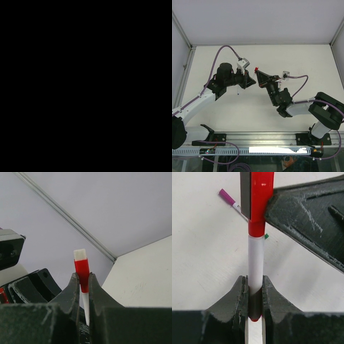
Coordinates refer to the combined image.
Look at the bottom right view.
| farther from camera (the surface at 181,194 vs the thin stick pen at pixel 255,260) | The surface at 181,194. |
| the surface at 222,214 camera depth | 368 mm. |
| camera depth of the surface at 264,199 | 83 mm. |
